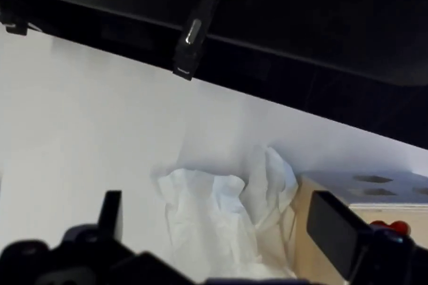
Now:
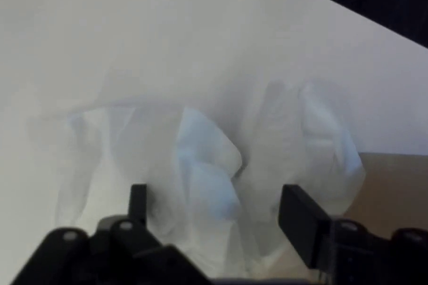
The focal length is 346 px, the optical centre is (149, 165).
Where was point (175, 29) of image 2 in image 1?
[207, 128]
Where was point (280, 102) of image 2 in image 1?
[259, 154]
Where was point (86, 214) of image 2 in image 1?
[179, 212]
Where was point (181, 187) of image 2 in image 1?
[217, 198]
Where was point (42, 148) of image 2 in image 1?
[156, 186]
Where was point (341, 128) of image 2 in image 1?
[287, 163]
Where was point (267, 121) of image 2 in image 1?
[253, 163]
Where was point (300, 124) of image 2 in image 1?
[268, 163]
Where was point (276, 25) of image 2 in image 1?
[253, 120]
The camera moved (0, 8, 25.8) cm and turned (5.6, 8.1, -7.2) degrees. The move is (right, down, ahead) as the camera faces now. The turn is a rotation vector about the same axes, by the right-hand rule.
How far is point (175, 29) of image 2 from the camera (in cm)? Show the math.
Same point in image 1: (207, 128)
Lens distortion: small
Without the rotation = (207, 128) rotated by (-5.6, -8.1, 7.2) degrees = (159, 167)
Parallax in y = 167 - 29 = 138 px
Pixels from centre = 167 - 165 = 2 px
Depth = (focal length × move down - pixels from centre × move ahead) / parallax = (346 × 8 - 2 × 25.8) / 138 = (2768 - 51.6) / 138 = 2716.4 / 138 = 19.7 cm
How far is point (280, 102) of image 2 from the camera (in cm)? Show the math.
Same point in image 1: (259, 154)
Lens distortion: small
Without the rotation = (259, 154) rotated by (-5.6, -8.1, 7.2) degrees = (206, 198)
Parallax in y = 198 - 102 = 96 px
Pixels from centre = 198 - 165 = 33 px
Depth = (focal length × move down - pixels from centre × move ahead) / parallax = (346 × 8 - 33 × 25.8) / 96 = (2768 - 851.4) / 96 = 1916.6 / 96 = 20.0 cm
